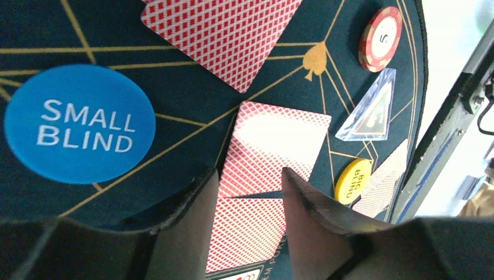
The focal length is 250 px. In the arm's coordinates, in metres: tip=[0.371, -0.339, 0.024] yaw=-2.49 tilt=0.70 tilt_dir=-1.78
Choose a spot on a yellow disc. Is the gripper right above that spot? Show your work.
Yellow disc: at (354, 178)
Spot straight below the gripper: (236, 162)
Error right in the image: about 0.131 m
Error up in the image: about -0.059 m
Image right, in the arm's axes = (cos(yaw), sin(yaw)) = (cos(-2.49), sin(-2.49)) = (-0.795, -0.606)
Image up, in the arm's axes = (-sin(yaw), cos(yaw)) = (0.606, -0.795)
Move = error right * image right + error up * image up = 0.131 * (-0.795, -0.606) + (-0.059) * (0.606, -0.795) = (-0.140, -0.032) m
Goal = tip + move = (0.371, -0.339) + (-0.140, -0.032) = (0.231, -0.371) m
Distance to move = sqrt((-0.140)^2 + (-0.032)^2) = 0.144 m
Lined up (within 0.02 m)? 0.144 >= 0.02, so no
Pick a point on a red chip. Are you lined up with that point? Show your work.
Red chip: at (380, 39)
Spot straight below the gripper: (236, 162)
Error right in the image: about 0.113 m
Error up in the image: about 0.069 m
Image right, in the arm's axes = (cos(yaw), sin(yaw)) = (cos(-2.49), sin(-2.49)) = (-0.795, -0.606)
Image up, in the arm's axes = (-sin(yaw), cos(yaw)) = (0.606, -0.795)
Move = error right * image right + error up * image up = 0.113 * (-0.795, -0.606) + 0.069 * (0.606, -0.795) = (-0.048, -0.123) m
Goal = tip + move = (0.371, -0.339) + (-0.048, -0.123) = (0.323, -0.462) m
Distance to move = sqrt((-0.048)^2 + (-0.123)^2) = 0.132 m
Lined up (within 0.02 m)? 0.132 >= 0.02, so no
